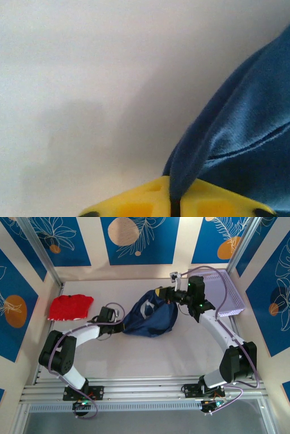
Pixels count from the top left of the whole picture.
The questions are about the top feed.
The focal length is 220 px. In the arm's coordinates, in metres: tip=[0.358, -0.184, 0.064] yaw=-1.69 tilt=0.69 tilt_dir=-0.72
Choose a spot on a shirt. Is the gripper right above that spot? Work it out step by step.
Shirt: at (285, 128)
Spot straight below the gripper: (144, 169)
Gap right in the image ≈ 0.088 m
Gap up in the image ≈ 0.025 m
Image right, in the arm's axes = (cos(yaw), sin(yaw)) = (cos(-1.69), sin(-1.69)) = (-0.119, -0.993)
Image up, in the arm's axes = (-sin(yaw), cos(yaw)) = (0.993, -0.119)
Move = gap right * image right + gap up * image up = 0.088 * (-0.119, -0.993) + 0.025 * (0.993, -0.119) = (0.014, -0.090) m
Target = tip + move = (0.358, -0.184) + (0.014, -0.090) = (0.372, -0.274) m
Distance to move = sqrt(0.014^2 + (-0.090)^2) = 0.091 m
Lined up (within 0.02 m)? 0.091 >= 0.02, so no
